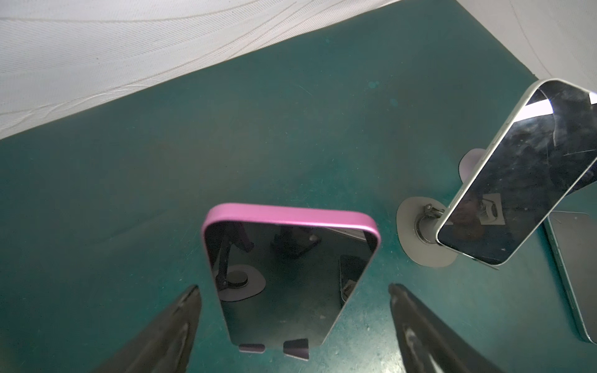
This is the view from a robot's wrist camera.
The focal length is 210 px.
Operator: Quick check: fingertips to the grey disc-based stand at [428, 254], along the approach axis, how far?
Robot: 0.127 m.
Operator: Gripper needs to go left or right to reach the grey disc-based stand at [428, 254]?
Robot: Right.
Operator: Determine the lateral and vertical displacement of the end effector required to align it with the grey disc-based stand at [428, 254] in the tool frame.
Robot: Right by 0.162 m, down by 0.102 m.
